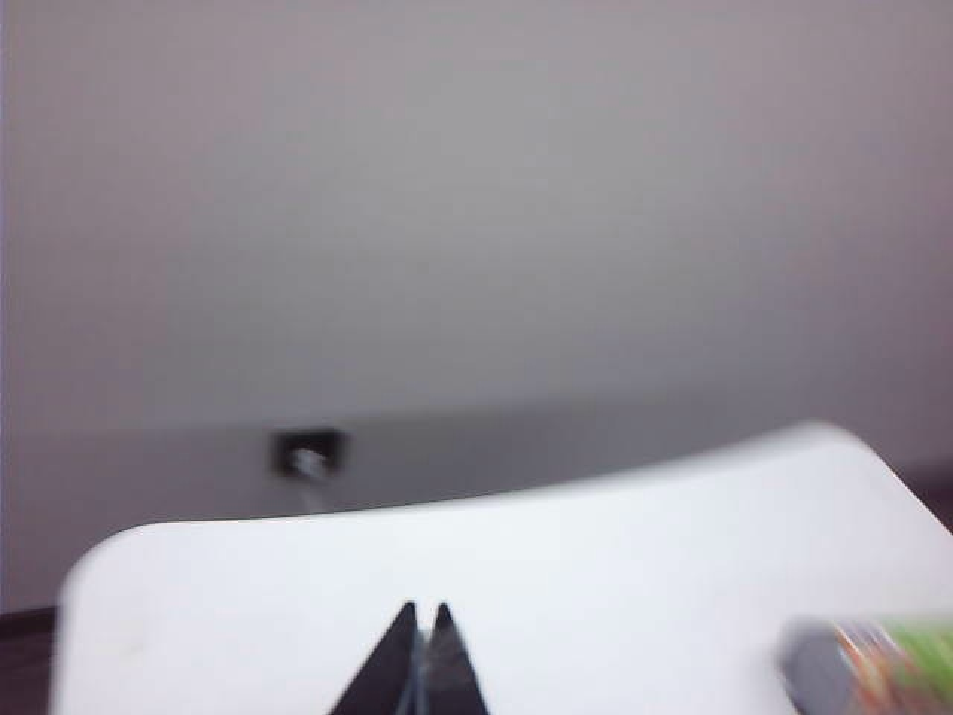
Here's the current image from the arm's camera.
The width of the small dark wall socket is 4 inches.
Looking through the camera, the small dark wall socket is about 37 inches away.
